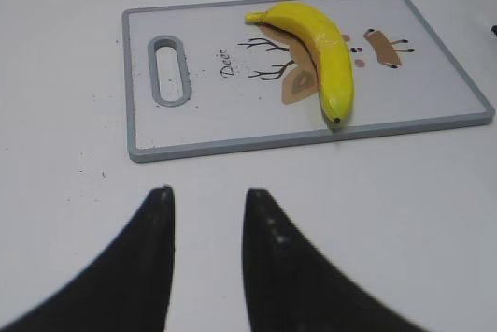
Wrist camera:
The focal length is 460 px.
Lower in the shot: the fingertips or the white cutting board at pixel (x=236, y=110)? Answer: the fingertips
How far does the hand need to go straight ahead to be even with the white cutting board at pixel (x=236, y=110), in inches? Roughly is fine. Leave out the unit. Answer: 12
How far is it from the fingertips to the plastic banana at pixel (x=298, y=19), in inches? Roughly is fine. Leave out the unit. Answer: 16
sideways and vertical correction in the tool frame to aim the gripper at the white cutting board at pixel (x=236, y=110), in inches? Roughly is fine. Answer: right 1; down 4
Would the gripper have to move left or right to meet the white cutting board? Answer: right
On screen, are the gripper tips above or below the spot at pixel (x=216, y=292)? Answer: above
